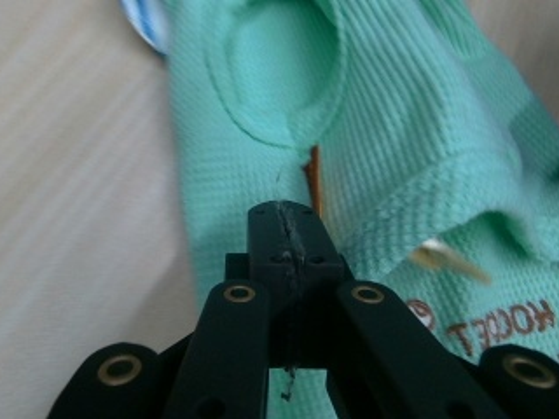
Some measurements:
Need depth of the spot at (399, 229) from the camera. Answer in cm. approximately 9.9 centimetres
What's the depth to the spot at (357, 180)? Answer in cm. approximately 10.9 centimetres
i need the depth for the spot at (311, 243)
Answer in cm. approximately 8.5 centimetres
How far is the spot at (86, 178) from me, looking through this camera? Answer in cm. approximately 12.1 centimetres
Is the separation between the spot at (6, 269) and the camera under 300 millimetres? yes
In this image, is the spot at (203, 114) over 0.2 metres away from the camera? no
